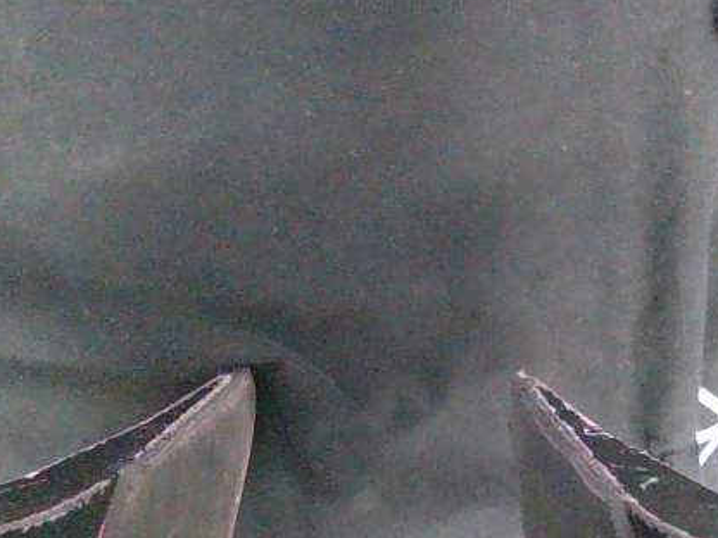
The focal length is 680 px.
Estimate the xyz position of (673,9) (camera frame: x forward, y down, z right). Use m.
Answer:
(0.168, -0.066, 0.080)

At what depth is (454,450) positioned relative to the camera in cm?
17.6

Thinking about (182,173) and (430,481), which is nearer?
(182,173)

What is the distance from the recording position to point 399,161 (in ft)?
0.51

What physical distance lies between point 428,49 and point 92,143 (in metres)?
0.07

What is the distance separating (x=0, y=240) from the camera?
0.431 feet

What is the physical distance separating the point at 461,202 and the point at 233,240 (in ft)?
0.18

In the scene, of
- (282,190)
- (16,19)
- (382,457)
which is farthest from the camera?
(382,457)

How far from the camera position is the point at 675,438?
204mm

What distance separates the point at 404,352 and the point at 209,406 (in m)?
0.06

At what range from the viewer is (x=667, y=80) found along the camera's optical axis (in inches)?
6.75

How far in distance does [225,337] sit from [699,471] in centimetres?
16.3

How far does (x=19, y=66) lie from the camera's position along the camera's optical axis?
12.7 centimetres

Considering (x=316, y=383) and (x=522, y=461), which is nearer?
(x=522, y=461)

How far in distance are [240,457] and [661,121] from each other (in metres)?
0.14

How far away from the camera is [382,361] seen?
0.536 feet

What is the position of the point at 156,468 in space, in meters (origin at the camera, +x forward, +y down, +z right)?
(0.095, 0.028, -0.028)

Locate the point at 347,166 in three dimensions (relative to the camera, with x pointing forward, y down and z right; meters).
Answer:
(0.151, -0.022, -0.002)

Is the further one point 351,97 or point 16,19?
point 351,97

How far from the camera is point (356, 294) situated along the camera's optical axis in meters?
0.16

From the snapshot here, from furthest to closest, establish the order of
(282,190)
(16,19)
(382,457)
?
(382,457) > (282,190) > (16,19)

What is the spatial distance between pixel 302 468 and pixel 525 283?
0.239 ft

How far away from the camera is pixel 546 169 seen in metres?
0.17
